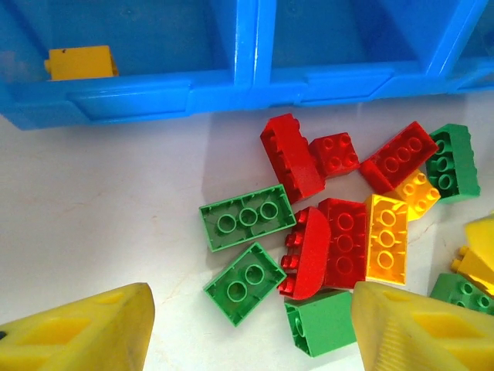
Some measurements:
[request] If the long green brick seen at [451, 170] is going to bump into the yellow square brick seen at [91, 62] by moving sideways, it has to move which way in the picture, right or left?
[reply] left
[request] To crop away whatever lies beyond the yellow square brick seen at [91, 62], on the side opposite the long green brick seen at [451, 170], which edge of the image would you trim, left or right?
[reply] left
